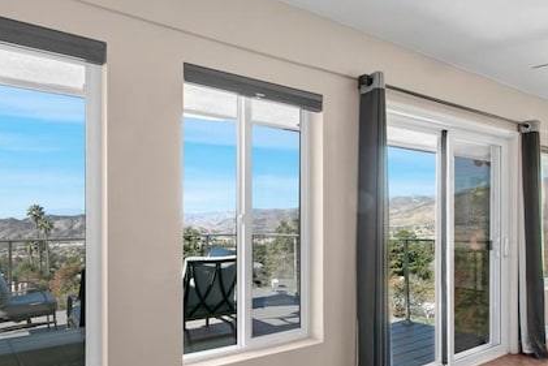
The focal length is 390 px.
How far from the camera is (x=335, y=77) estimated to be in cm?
281

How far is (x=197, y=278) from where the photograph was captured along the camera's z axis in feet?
9.21

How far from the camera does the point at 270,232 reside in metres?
2.59

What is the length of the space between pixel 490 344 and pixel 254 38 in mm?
3855

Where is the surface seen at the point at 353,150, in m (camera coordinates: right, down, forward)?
(0.55, -0.22, 2.85)

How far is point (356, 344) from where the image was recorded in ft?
8.98

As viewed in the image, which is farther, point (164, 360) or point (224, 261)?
point (224, 261)

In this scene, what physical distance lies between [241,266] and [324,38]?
1.61 m

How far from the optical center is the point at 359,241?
275cm

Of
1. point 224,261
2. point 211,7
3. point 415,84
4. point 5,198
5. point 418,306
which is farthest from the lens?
point 418,306

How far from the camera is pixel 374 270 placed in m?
2.65

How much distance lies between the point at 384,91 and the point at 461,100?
125cm

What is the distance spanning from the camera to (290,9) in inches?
102

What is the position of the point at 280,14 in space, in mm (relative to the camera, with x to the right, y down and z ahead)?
(30, -1028, 2533)

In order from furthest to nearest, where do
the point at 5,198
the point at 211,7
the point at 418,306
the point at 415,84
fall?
the point at 418,306 > the point at 415,84 > the point at 211,7 > the point at 5,198

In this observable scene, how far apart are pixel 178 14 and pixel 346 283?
1980 mm

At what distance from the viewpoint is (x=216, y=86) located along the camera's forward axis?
2219 mm

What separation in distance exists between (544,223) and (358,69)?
3921 millimetres

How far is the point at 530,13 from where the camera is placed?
9.19 feet

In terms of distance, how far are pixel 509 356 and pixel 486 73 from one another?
2.85 m

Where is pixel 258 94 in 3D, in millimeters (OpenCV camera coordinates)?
(-101, -518, 2381)

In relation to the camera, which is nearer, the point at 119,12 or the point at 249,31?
the point at 119,12

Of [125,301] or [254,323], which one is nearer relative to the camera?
[125,301]
